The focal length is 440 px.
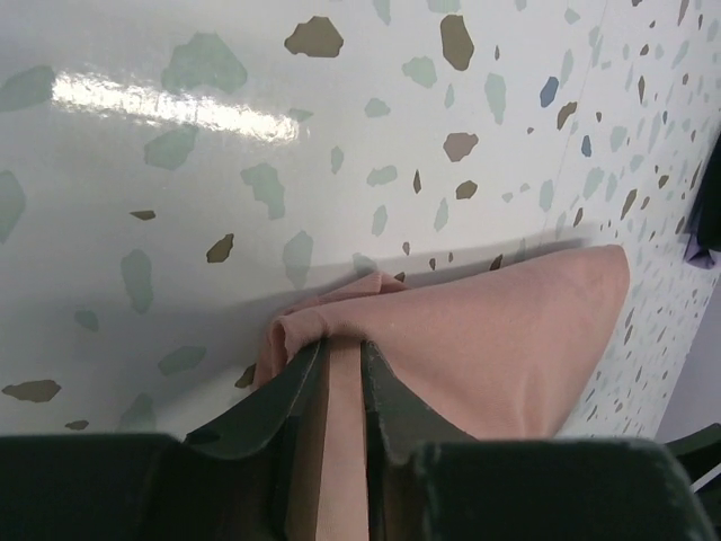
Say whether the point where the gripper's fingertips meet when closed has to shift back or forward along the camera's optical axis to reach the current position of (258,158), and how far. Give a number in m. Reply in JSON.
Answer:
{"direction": "back", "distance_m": 0.021}

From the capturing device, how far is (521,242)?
234 mm

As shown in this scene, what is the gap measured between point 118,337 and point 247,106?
7.2 centimetres

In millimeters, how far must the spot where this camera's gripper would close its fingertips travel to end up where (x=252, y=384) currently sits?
34

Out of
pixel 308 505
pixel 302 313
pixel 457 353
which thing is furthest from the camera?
pixel 457 353

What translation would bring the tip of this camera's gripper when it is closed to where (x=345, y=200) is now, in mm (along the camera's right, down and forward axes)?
(0, -50, 3)

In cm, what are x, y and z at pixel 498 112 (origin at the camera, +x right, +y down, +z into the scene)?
(5.6, -7.0, 18.8)

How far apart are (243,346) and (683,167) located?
389 millimetres

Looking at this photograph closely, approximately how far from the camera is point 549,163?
0.227m

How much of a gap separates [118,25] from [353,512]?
0.595ft

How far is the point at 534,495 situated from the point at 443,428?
49mm

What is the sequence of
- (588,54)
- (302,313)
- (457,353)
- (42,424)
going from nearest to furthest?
(42,424) < (302,313) < (457,353) < (588,54)

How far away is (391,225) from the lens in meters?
0.169

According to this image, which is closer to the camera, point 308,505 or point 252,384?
point 308,505

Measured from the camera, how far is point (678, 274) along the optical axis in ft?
1.490

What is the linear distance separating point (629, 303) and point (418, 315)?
29.8cm

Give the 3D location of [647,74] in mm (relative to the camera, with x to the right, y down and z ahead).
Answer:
(172, -122, 267)

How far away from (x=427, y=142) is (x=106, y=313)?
122 mm

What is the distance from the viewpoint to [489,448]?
0.033 m

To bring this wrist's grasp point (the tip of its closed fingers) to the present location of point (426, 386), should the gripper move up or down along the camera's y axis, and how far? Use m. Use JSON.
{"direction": "down", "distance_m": 0.022}

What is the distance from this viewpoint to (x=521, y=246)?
0.770 ft

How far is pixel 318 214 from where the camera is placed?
0.480 ft

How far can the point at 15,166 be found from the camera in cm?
9.3

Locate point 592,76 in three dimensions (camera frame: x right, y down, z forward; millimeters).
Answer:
(117, -104, 227)

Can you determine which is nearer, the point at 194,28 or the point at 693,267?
the point at 194,28

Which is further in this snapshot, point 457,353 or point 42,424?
point 457,353

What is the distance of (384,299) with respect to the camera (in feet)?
0.537
